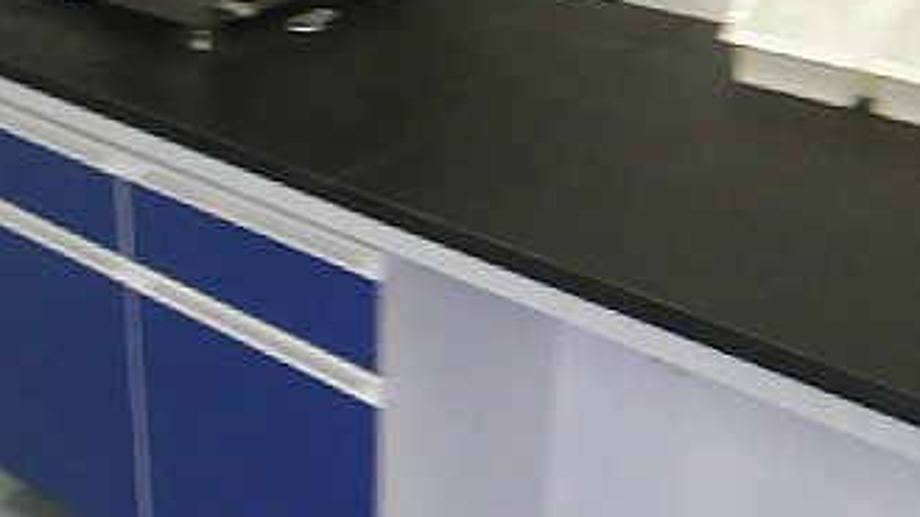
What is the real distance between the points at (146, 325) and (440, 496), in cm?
40.7
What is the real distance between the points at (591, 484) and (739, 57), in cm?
54.9
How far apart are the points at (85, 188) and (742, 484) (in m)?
0.84
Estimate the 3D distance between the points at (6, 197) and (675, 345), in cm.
95.5
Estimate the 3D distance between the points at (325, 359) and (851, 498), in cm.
59.0
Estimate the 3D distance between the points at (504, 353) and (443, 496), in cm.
18.3
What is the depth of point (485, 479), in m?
1.69
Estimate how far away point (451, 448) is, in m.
1.60
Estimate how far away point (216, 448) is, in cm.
164.4
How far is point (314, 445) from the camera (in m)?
1.52
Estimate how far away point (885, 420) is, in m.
1.04
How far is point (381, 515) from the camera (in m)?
1.52
